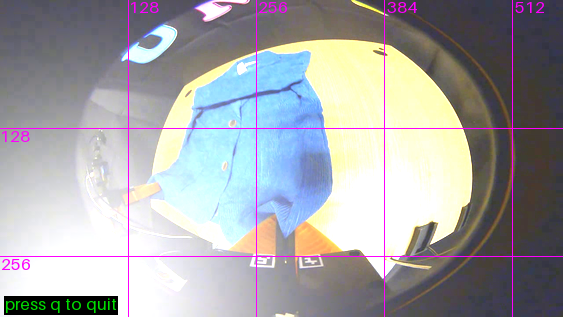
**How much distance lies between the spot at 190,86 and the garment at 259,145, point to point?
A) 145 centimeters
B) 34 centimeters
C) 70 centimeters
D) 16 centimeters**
C)

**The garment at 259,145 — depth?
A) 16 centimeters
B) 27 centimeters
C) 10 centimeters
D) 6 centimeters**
B)

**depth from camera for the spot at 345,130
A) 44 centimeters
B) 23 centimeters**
B)

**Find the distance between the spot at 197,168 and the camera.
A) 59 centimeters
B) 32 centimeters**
B)

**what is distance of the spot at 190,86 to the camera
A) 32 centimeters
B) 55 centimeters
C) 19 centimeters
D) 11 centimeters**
B)

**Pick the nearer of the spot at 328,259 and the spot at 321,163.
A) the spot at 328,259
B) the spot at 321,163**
A)

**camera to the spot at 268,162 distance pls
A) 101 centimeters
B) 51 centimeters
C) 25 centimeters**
C)

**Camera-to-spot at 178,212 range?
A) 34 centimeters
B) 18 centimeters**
A)

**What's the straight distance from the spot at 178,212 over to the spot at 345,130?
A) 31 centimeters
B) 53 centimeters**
B)

